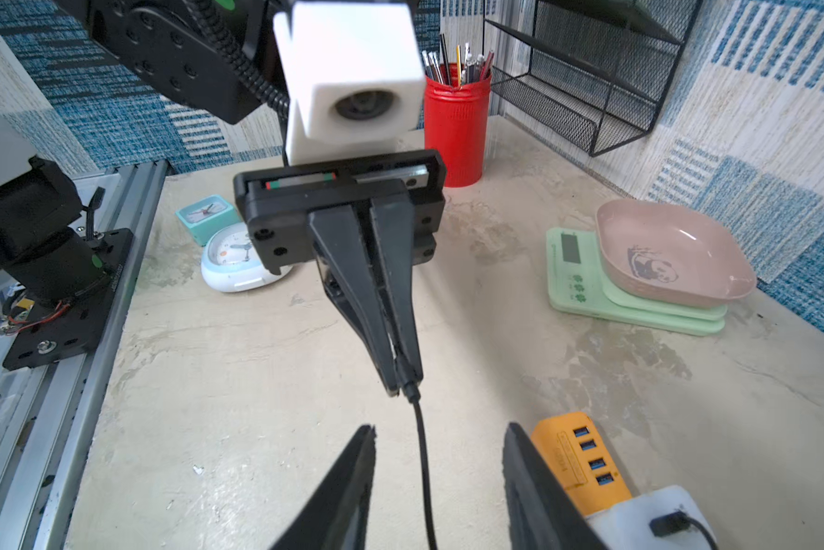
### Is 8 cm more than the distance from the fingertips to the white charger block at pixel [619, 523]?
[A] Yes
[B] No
B

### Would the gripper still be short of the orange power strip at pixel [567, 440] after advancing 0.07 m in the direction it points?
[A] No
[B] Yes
B

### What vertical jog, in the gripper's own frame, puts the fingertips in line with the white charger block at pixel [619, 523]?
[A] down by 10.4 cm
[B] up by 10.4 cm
A

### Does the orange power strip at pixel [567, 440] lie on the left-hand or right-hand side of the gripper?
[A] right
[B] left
A

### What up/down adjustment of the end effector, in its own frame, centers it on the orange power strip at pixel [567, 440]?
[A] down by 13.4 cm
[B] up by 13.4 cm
A

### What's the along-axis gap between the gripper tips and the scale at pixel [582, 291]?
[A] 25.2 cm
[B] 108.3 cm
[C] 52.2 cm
A

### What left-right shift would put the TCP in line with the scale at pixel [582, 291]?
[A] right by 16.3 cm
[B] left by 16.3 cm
A

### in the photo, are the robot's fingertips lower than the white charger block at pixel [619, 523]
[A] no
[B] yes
A

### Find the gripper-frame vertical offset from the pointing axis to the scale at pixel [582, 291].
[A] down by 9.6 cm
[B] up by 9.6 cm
A

